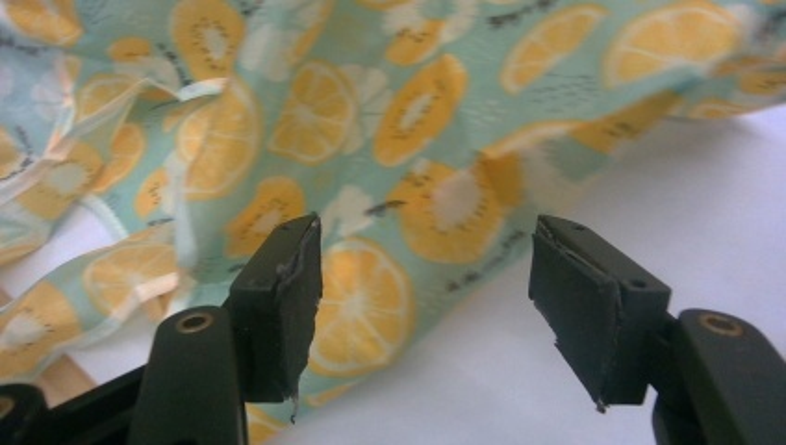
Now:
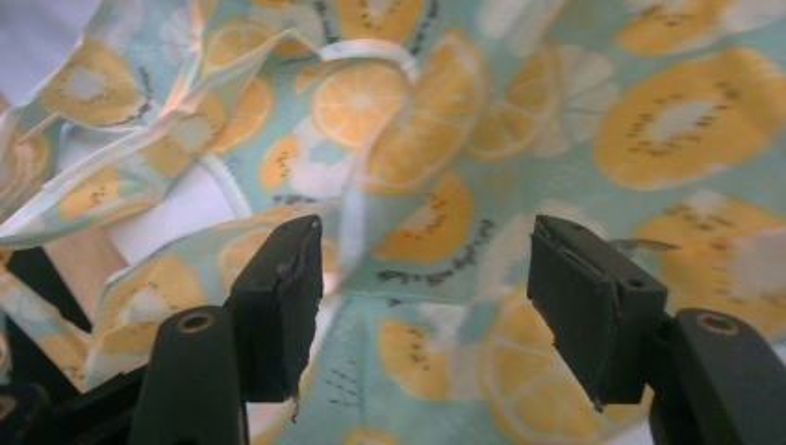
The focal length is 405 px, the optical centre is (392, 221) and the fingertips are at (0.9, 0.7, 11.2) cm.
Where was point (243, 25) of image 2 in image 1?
[110, 79]
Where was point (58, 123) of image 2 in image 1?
out of view
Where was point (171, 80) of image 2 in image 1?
[48, 135]
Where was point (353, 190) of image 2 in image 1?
[180, 201]
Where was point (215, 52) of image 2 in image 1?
[88, 105]
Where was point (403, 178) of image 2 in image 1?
[212, 185]
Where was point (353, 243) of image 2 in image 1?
[186, 244]
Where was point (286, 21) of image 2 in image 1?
[146, 71]
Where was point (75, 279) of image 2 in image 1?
out of view
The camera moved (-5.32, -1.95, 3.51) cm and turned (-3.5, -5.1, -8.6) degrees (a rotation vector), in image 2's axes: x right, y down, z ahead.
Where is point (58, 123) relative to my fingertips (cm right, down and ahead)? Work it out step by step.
Match in image 1: out of view, so can't triangulate
Depth by eye: about 20.6 cm
Right of the camera: about -17.2 cm
Down from the camera: about -5.1 cm
From the fingertips = (right, down, depth) - fingertips = (-17.2, -5.1, 20.6) - (0.9, 0.7, 11.2) = (-18.1, -5.8, 9.4) cm
If I closed now, would that point be between the fingertips? no
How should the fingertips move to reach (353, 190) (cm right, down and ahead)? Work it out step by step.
Match in image 1: (180, 201)
Lens distortion: small
With the camera's turn undone = (180, 201) rotated by (3.5, 5.1, 8.6) degrees = (230, 150)
Disparity in x = 230 - 353 = -123 px
Pixels from centre = 230 - 392 = -162 px
Depth = (focal length * move right - pixels from centre * move ahead) / disparity = (405 * (-5.32) - (-162) * 3.51) / (-123) = (-2154.6 - (-568.62)) / (-123) = -1585.98 / (-123) = 12.9 cm
Right of the camera = (x - centre x) * depth / focal length = (353 - 392) * 12.9 / 405 = -1.2 cm
Down from the camera = (y - centre y) * depth / focal length = (190 - 221) * 12.9 / 405 = -1.0 cm
From the fingertips = (right, down, depth) - fingertips = (-1.2, -1.0, 12.9) - (0.9, 0.7, 11.2) = (-2.1, -1.7, 1.7) cm
If I closed now, would that point be between the fingertips? no
